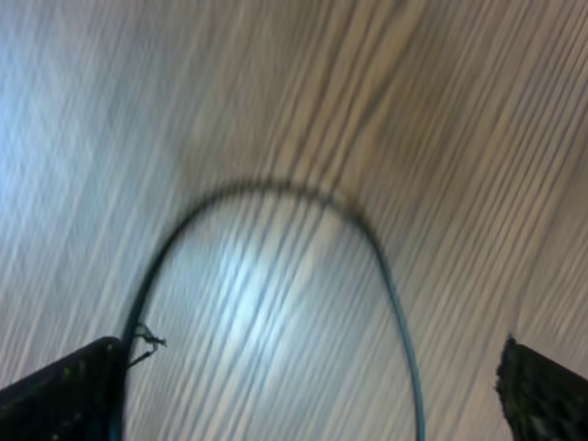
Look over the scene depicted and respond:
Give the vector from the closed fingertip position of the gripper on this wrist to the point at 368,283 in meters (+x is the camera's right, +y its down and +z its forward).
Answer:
(0.033, -0.002, 0.104)

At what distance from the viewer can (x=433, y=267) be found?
200 millimetres

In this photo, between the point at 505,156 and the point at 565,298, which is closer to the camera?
the point at 505,156

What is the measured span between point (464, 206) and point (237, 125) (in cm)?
11.6

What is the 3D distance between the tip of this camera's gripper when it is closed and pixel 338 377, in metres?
0.13

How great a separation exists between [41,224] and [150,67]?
0.08 metres

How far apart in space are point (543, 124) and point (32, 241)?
244 mm

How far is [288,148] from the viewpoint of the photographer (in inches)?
7.11

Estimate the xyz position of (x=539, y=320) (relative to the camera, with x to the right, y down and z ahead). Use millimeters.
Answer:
(137, 56, 213)

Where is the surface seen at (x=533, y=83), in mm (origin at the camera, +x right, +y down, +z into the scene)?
(114, -65, 182)

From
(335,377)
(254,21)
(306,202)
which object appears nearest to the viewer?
(254,21)

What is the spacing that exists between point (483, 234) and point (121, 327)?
18.4 cm

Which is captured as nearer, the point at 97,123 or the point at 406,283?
the point at 97,123

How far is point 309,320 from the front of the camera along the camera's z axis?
20.0 cm

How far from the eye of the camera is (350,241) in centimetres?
19.3

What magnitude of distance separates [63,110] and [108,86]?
2.1cm

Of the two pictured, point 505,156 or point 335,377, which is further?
point 335,377

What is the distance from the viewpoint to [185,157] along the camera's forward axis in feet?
0.58

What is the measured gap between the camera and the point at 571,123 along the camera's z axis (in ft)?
0.61

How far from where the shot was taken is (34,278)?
7.28 inches

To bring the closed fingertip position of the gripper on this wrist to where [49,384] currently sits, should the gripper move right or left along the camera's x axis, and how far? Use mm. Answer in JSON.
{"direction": "left", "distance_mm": 48}

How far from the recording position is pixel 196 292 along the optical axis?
0.19m

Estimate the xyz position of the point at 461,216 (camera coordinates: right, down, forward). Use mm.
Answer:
(84, -2, 195)

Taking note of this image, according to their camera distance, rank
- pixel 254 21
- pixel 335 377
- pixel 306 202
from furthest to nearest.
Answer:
pixel 335 377 > pixel 306 202 > pixel 254 21

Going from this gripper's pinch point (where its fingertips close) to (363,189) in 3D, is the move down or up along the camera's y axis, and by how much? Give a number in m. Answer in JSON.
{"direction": "up", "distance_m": 0.049}

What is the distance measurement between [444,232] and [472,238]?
0.02m

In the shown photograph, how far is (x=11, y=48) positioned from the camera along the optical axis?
163mm
